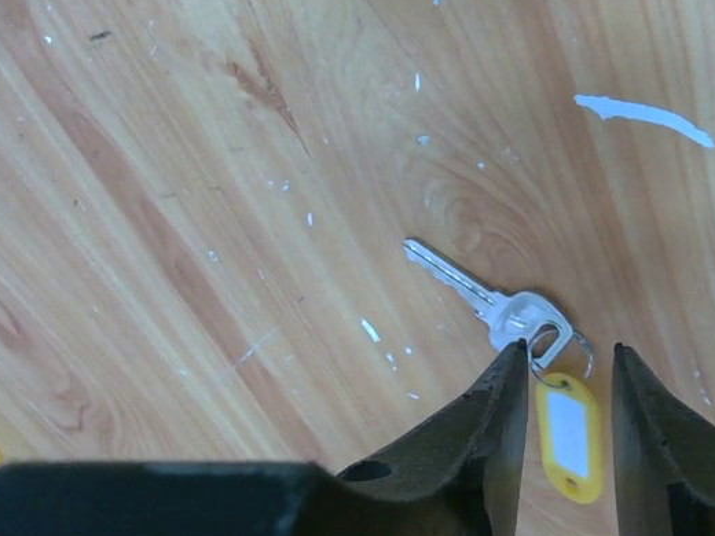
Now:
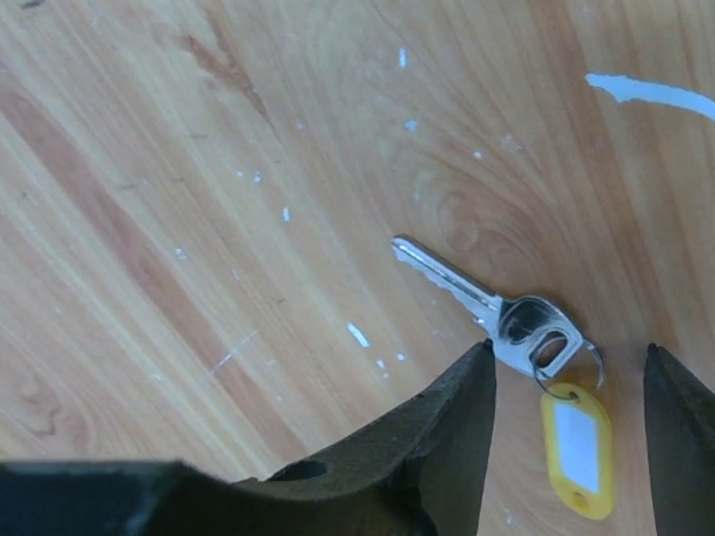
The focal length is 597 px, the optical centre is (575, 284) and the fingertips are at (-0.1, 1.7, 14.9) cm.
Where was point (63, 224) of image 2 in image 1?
[108, 229]
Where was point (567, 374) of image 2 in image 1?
[558, 364]
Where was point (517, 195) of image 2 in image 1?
[515, 201]
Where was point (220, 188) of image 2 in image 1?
[252, 196]
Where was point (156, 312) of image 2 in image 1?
[186, 310]
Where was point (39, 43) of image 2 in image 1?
[102, 69]
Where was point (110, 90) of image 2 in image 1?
[161, 109]
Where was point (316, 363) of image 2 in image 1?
[331, 357]
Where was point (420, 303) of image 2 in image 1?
[427, 299]
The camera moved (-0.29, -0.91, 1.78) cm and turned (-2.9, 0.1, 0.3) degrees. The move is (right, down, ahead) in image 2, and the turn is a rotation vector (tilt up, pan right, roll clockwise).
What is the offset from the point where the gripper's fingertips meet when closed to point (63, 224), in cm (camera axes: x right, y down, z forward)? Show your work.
Same point in image 1: (108, 229)
Lens distortion: small
Corrected for the turn = (108, 229) rotated by (2.9, -0.1, -0.3) degrees = (103, 201)
Disparity in x = 103 - 63 = 40 px
Pixels from centre = 103 - 575 = -472 px
Depth = (focal length · move right - pixels from centre · move ahead) / disparity = (597 · (-0.29) - (-472) · 1.78) / 40 = (-173.13 - (-840.16)) / 40 = 667.03 / 40 = 16.7 cm
Right of the camera ≈ -14.5 cm
Down from the camera ≈ -1.7 cm
Offset = (right, down, depth) - fingertips = (-14.5, -1.7, 16.7) - (-0.1, 1.7, 14.9) = (-14.4, -3.4, 1.8) cm
Between the fingers? no
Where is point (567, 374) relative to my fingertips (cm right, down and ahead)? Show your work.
Same point in image 1: (558, 364)
Lens distortion: small
Corrected for the turn = (558, 364) rotated by (2.9, -0.1, -0.3) degrees = (557, 334)
Disparity in y = 334 - 374 = -40 px
Pixels from centre = 334 - 284 = 50 px
Depth = (focal length · move down - pixels from centre · move ahead) / disparity = (597 · (-0.91) - 50 · 1.78) / (-40) = (-543.27 - 89) / (-40) = -632.27 / (-40) = 15.8 cm
Right of the camera = (x - centre x) · depth / focal length = (567 - 575) · 15.8 / 597 = -0.2 cm
Down from the camera = (y - centre y) · depth / focal length = (374 - 284) · 15.8 / 597 = 2.4 cm
Offset = (right, down, depth) - fingertips = (-0.2, 2.4, 15.8) - (-0.1, 1.7, 14.9) = (-0.1, 0.7, 0.9) cm
Between the fingers? maybe
